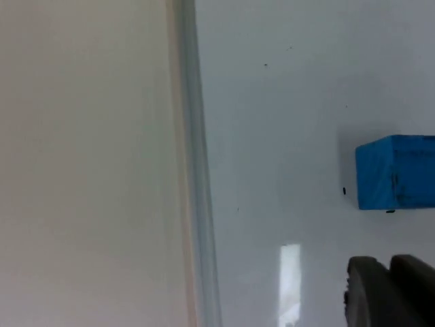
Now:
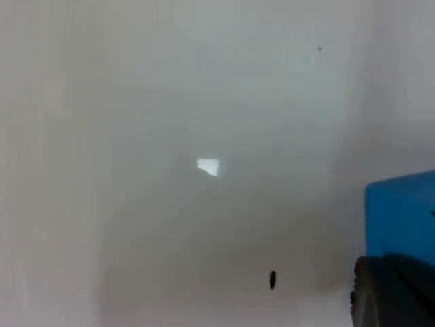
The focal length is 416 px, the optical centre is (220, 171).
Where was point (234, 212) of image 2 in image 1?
[324, 166]
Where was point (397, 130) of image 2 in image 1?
[385, 131]
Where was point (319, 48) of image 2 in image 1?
[344, 105]
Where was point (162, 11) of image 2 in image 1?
[288, 102]
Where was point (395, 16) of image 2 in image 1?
[373, 89]
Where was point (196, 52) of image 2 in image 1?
[300, 113]
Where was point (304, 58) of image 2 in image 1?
[339, 109]
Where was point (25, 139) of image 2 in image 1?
[254, 145]
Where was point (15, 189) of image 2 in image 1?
[253, 161]
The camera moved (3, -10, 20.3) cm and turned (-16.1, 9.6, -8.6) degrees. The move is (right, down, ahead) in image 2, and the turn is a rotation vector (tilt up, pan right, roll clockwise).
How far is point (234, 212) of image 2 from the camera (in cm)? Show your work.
In image 1: (324, 166)
Lens distortion: small
Corrected for the turn = (324, 166) rotated by (16.1, -9.6, 8.6) degrees = (263, 58)
Shift in y = 58 − 212 = -154 px
Pixels from centre = 58 − 171 = -113 px
Depth = (focal length × move down − pixels from centre × move ahead) ÷ shift = (416 × (-10) − (-113) × 20.3) ÷ (-154) = (-4160 − (-2293.9)) ÷ (-154) = -1866.1 ÷ (-154) = 12.1 cm
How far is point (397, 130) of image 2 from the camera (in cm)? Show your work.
In image 1: (385, 131)
Lens distortion: small
Corrected for the turn = (385, 131) rotated by (16.1, -9.6, 8.6) degrees = (329, 33)
Shift in y = 33 − 130 = -97 px
Pixels from centre = 33 − 171 = -138 px
Depth = (focal length × move down − pixels from centre × move ahead) ÷ shift = (416 × (-10) − (-138) × 20.3) ÷ (-97) = (-4160 − (-2801.4)) ÷ (-97) = -1358.6 ÷ (-97) = 14.0 cm
